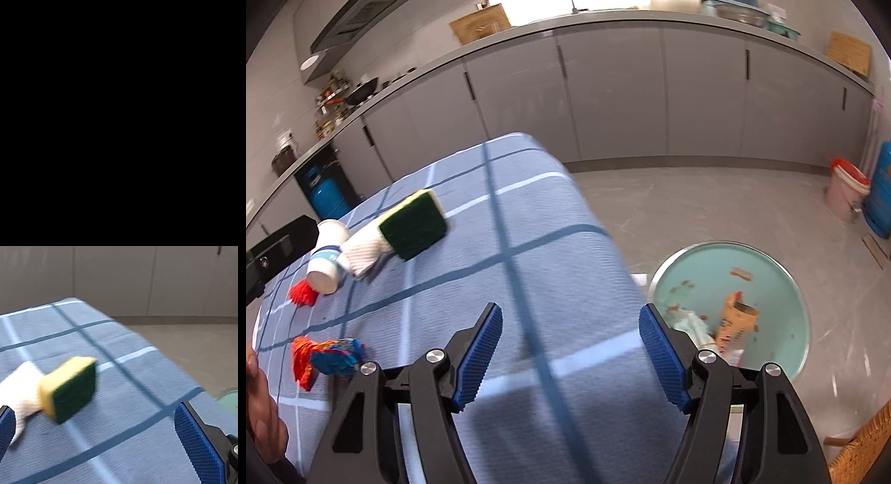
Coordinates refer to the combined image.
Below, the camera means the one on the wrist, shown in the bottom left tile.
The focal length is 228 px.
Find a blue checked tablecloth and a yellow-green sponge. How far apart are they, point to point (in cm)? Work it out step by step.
Blue checked tablecloth: at (114, 472), depth: about 19.1 cm
Yellow-green sponge: at (72, 389), depth: about 22.5 cm
Offset across the image: about 8.7 cm
Depth offset = 22.5 - 19.1 = 3.4 cm
Total distance = sqrt(offset across the image^2 + depth offset^2) = sqrt(8.7^2 + 3.4^2) = 9.3 cm
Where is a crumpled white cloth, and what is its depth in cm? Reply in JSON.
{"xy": [7, 399], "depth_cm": 21.0}
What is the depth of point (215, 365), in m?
1.084
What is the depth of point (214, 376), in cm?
102.1
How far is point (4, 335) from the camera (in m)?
0.363
